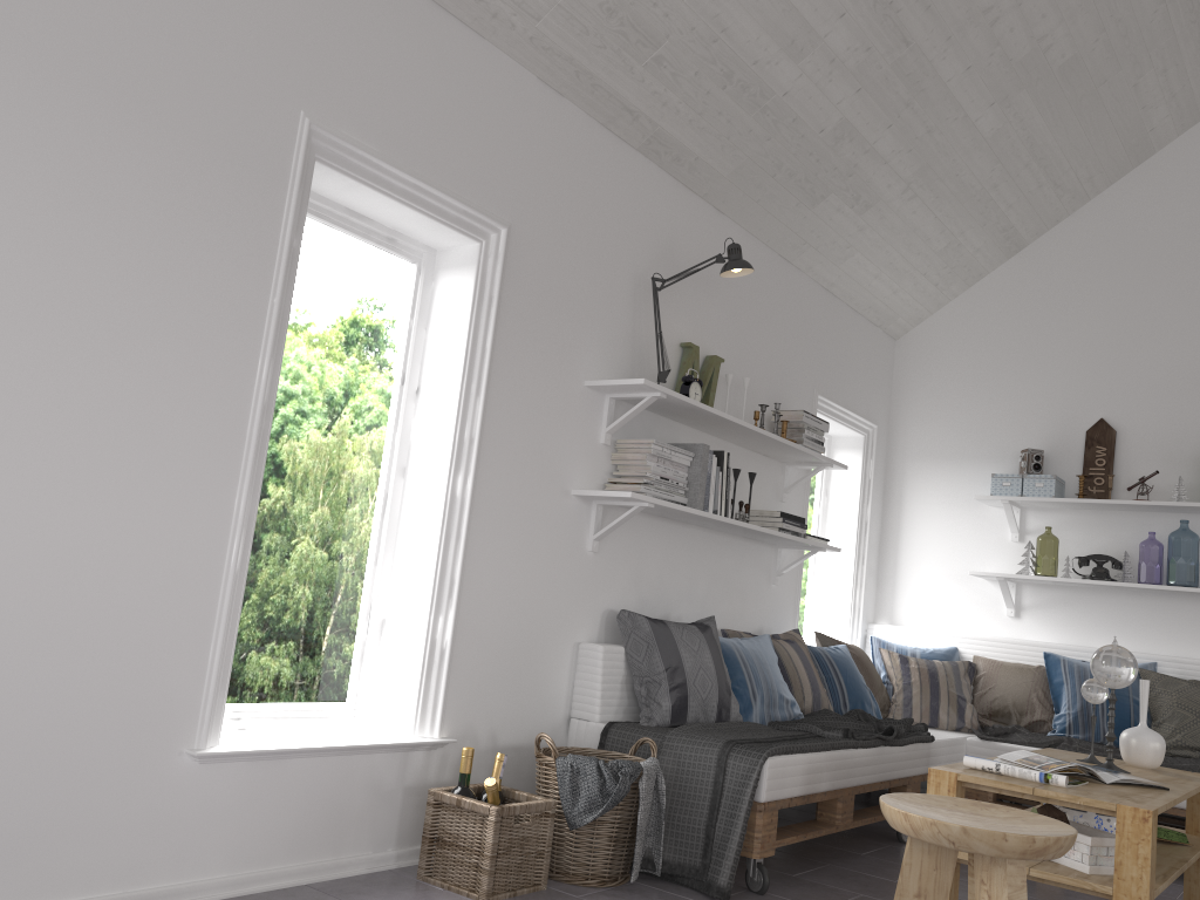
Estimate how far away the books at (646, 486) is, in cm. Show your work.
Opposite edges: (608, 480), (686, 487)
Actual size ≈ 30.7 cm
Size in the image = √((686 - 608)² + (487 - 480)²) = 78 px
Focal length ≈ 1040 px
Distance = focal length · actual size / size in the image = 1040 · 30.7 / 78 = 409.3 cm
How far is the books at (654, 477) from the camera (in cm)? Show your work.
Opposite edges: (612, 474), (687, 478)
Actual size ≈ 29.4 cm
Size in the image = √((687 - 612)² + (478 - 474)²) = 75 px
Distance = focal length · actual size / size in the image = 1040 · 29.4 / 75 = 407.7 cm
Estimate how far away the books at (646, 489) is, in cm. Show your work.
Opposite edges: (606, 484), (685, 492)
Actual size ≈ 31.1 cm
Size in the image = √((685 - 606)² + (492 - 484)²) = 79 px
Distance = focal length · actual size / size in the image = 1040 · 31.1 / 79 = 409.4 cm
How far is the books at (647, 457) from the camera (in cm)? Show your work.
Opposite edges: (612, 454), (691, 459)
Actual size ≈ 31.3 cm
Size in the image = √((691 - 612)² + (459 - 454)²) = 79 px
Distance = focal length · actual size / size in the image = 1040 · 31.3 / 79 = 412.1 cm
